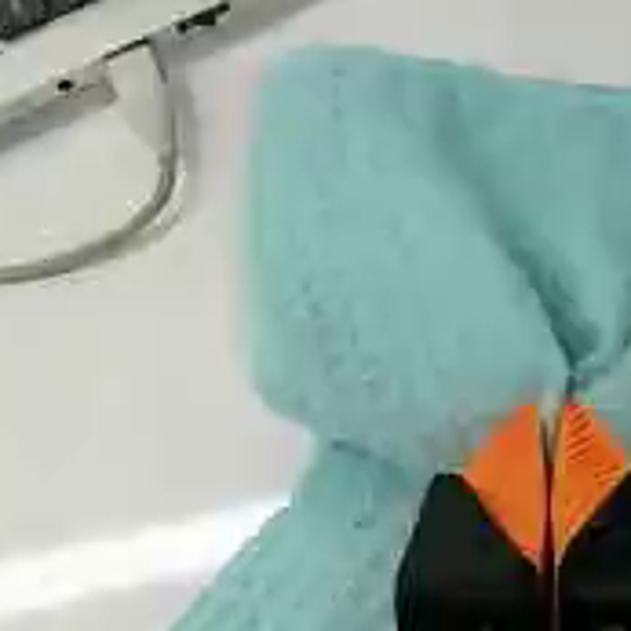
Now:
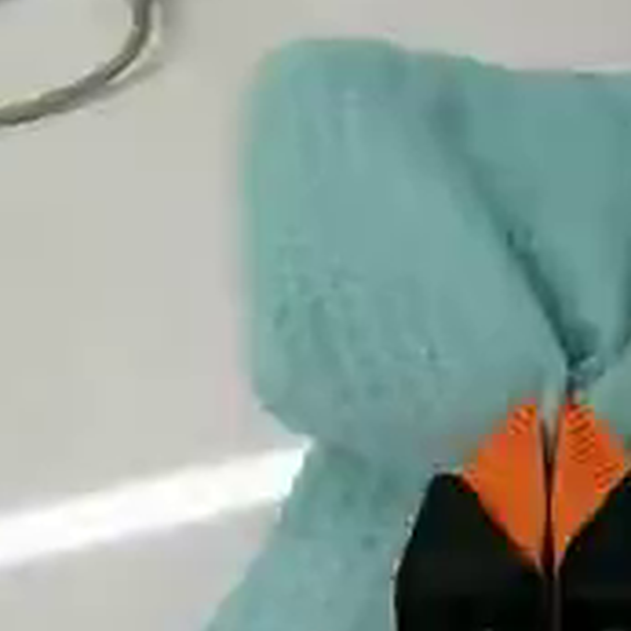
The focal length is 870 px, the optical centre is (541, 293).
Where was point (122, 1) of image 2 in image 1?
[147, 157]
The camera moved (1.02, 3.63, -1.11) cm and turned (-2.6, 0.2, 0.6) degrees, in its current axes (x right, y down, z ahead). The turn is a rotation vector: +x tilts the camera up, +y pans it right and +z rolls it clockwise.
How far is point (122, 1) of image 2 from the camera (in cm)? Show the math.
In image 1: (147, 157)
Lens distortion: small
Corrected for the turn = (147, 157) rotated by (2.6, -0.2, -0.6) degrees = (139, 120)
Parallax in y = 120 − 1 = 119 px
Pixels from centre = 120 − 293 = -173 px
Depth = (focal length × move down − pixels from centre × move ahead) ÷ parallax = (870 × 3.63 − (-173) × (-1.11)) ÷ 119 = (3158.1 − 192.03) ÷ 119 = 2966.07 ÷ 119 = 24.9 cm
